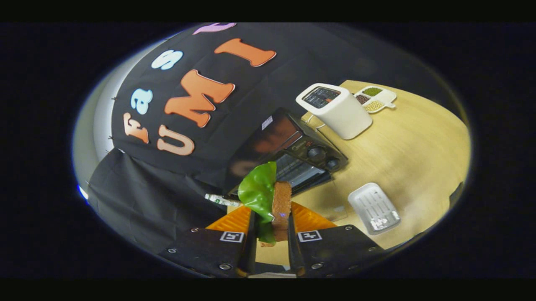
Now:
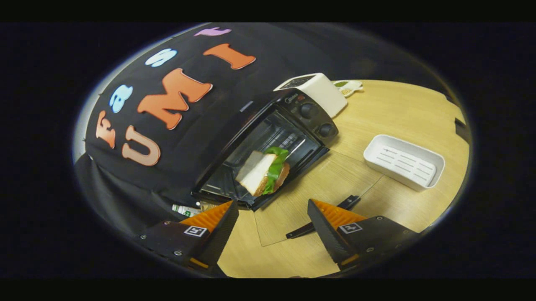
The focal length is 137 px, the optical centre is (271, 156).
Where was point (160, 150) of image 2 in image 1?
[193, 143]
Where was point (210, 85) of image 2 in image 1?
[232, 85]
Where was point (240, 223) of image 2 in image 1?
hidden
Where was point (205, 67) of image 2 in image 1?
[221, 66]
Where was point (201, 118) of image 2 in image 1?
[229, 117]
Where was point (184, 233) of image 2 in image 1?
on the gripper
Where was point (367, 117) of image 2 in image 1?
[378, 152]
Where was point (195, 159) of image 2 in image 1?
[228, 150]
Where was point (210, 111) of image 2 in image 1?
[237, 110]
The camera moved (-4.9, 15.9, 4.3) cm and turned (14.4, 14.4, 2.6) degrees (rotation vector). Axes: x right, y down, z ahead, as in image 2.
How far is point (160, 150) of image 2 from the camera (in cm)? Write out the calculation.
Match in image 1: (193, 143)
Lens distortion: too large to triangulate
Depth ≈ 61.0 cm
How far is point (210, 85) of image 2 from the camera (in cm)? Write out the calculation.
Match in image 1: (232, 85)
Lens distortion: too large to triangulate
Depth ≈ 54.2 cm
